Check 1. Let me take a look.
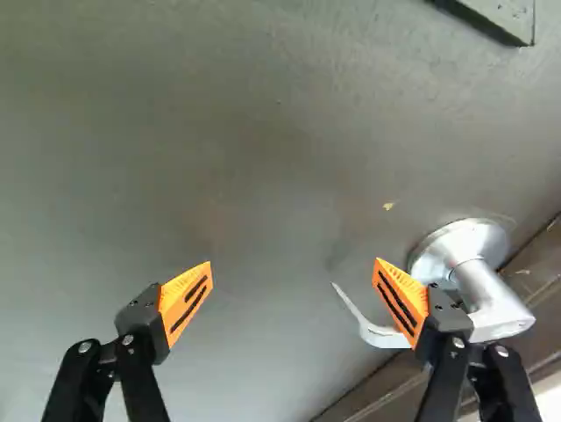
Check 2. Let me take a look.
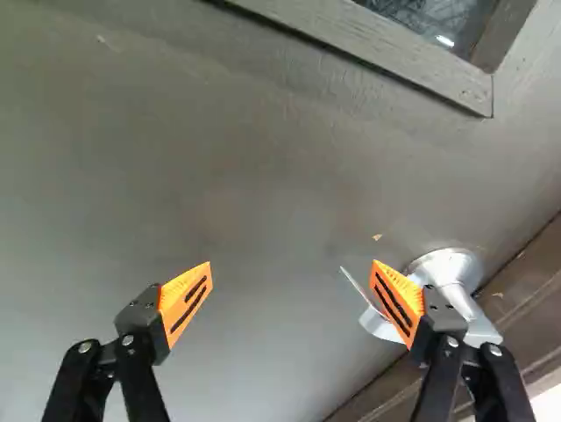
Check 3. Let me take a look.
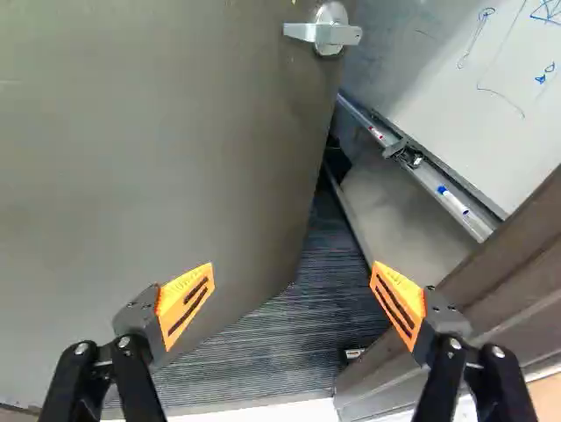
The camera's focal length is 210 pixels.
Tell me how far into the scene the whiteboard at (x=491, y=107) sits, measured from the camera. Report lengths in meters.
0.580

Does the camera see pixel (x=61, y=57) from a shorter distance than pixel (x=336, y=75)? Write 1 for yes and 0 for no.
1

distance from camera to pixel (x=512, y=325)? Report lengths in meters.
0.228

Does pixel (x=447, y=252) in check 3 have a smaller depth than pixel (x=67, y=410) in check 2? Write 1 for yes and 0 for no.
0

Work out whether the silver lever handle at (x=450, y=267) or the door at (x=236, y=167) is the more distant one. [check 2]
silver lever handle

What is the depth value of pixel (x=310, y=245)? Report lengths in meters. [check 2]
0.195

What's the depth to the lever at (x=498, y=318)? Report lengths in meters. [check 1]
0.137

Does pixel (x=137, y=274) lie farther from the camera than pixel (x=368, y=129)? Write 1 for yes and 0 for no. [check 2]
1

